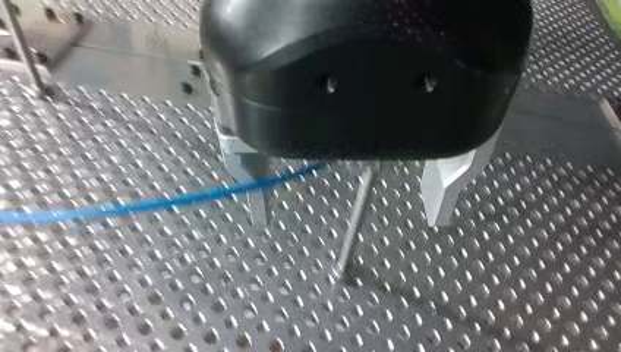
Next, the distance between the post at (344, 245) and the spot at pixel (557, 159). Roughly is fine.
10 in
Is the spot at pixel (604, 27) more than 40 in from where the picture was taken? Answer yes or no.
no
Which is closer to the camera if you compare the spot at pixel (328, 200) and the post at (344, 245)?
the post at (344, 245)
Checking: how far is the spot at pixel (160, 66) from my camera right now? Roughly is fine.
18 in
Give me the depth of the spot at pixel (207, 119). Roughly is fine.
16 in
In this picture, how far from the camera is the spot at pixel (557, 159)? Roughly is fine.
17 in
Please tell me the depth of the spot at pixel (555, 200) as seen from the camera. Roughly is fine.
15 in
